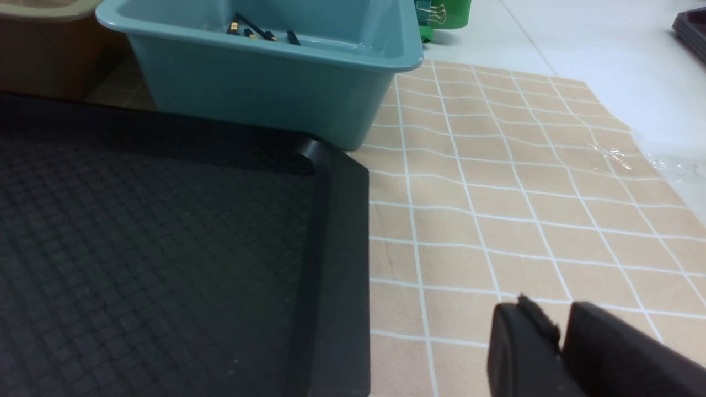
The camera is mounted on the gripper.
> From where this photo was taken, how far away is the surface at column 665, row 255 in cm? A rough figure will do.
37 centimeters
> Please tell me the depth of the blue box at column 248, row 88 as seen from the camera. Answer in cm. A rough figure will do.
38 centimeters
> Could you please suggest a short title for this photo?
Black tray and bin on a table
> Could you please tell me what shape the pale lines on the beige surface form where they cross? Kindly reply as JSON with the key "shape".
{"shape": "rectangle"}
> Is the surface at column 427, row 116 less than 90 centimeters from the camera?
yes
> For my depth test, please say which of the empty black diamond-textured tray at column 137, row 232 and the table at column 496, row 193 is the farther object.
the table
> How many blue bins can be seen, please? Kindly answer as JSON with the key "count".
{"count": 1}
